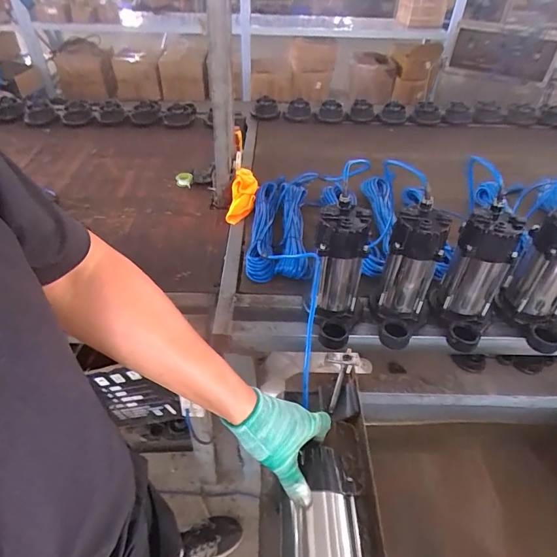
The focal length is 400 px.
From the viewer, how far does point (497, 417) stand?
2.400 ft

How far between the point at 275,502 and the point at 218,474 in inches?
34.22

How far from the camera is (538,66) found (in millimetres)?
2184

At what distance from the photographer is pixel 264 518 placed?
552mm

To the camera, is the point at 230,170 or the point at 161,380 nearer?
the point at 161,380

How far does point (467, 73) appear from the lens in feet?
7.549

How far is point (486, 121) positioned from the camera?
1564mm

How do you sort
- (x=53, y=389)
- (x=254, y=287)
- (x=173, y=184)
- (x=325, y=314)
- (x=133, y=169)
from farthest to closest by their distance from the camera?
(x=133, y=169), (x=173, y=184), (x=254, y=287), (x=325, y=314), (x=53, y=389)

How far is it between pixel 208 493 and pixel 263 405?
3.297 feet

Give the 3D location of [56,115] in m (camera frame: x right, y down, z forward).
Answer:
(-0.793, -0.583, 1.415)

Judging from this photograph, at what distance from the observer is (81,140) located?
139.7cm

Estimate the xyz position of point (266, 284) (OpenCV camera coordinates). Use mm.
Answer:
(-27, 12, 880)

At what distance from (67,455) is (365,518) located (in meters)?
0.436

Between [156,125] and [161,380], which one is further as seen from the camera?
[156,125]

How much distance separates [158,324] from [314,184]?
2.616 ft

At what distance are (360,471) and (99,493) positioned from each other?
1.309 feet

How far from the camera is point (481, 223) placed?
68.5 cm

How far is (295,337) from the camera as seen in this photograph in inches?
30.90

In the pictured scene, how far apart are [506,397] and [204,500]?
3.210 feet

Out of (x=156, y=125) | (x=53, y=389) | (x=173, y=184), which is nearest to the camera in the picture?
(x=53, y=389)

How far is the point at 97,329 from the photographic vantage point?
16.07 inches

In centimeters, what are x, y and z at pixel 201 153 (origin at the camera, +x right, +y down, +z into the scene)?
(-25.9, -41.9, 132.5)

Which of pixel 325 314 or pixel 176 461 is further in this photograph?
pixel 176 461
